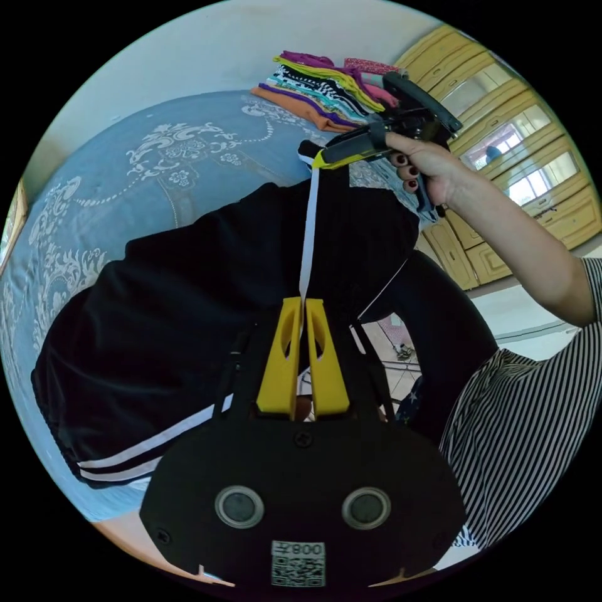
In terms of distance from the camera, does the point at [170, 254] exceed the point at [444, 256]?
No.
I need to know which of the point at [441, 380] and the point at [273, 288] is farther from the camera.
The point at [441, 380].
Measure the point at [401, 328] to the point at [261, 192], straight line. [m]
1.914m.
How far is it from the point at [444, 256] over to the point at [170, 254] (m)?
3.033m.
